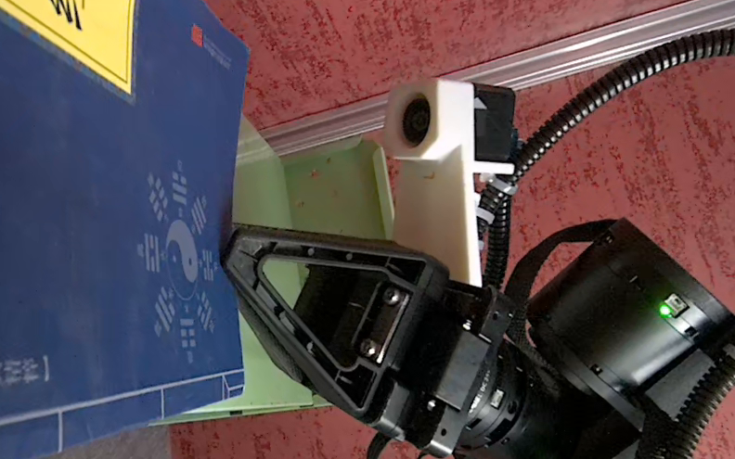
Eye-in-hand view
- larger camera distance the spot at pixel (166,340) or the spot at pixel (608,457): The spot at pixel (608,457).
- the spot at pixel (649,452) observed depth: 31 cm.
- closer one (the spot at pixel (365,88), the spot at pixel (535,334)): The spot at pixel (535,334).
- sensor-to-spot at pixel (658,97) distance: 88 cm.
